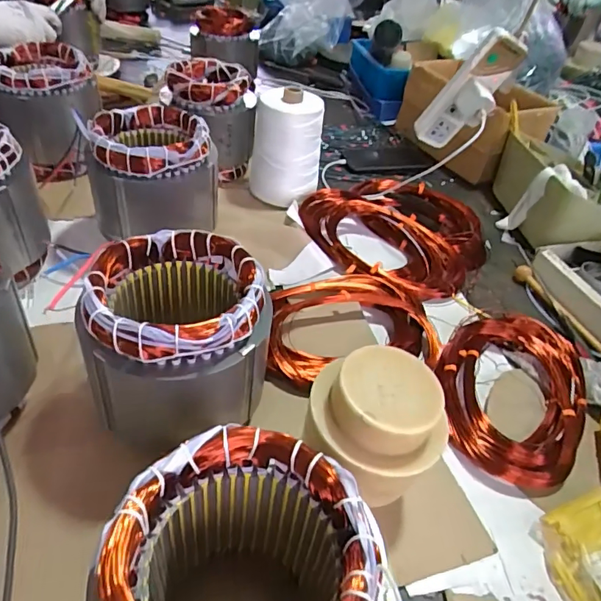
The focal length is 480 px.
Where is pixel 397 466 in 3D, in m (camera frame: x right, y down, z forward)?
(0.072, 0.125, 0.359)

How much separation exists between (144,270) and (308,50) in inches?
48.61

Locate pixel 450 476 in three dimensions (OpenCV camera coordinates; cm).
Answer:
(14.5, 17.1, 46.5)

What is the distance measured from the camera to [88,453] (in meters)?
0.434

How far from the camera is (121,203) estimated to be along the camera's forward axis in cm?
59.4

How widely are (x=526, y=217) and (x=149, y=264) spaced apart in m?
0.649

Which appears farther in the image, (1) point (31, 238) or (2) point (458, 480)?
(1) point (31, 238)

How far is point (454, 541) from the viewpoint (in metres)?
0.420

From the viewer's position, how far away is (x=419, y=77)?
1049 millimetres

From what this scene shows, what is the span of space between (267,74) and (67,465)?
3.900 ft

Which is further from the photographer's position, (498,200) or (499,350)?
(498,200)

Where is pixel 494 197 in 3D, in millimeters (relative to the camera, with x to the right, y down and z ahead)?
(393, -210, 974)

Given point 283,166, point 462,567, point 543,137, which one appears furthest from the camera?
point 543,137

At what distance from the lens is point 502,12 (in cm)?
105.4

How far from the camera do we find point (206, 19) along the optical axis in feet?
3.586

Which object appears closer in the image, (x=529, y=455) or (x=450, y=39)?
(x=529, y=455)

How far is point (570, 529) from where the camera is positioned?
0.426m

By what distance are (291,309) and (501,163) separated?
59.9 centimetres

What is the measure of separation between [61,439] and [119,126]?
0.410 metres

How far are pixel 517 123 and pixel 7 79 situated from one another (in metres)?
0.835

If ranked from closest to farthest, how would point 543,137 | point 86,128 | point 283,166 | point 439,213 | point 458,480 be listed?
1. point 458,480
2. point 86,128
3. point 283,166
4. point 439,213
5. point 543,137

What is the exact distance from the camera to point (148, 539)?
26.2 centimetres

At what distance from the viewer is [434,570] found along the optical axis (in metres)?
0.399
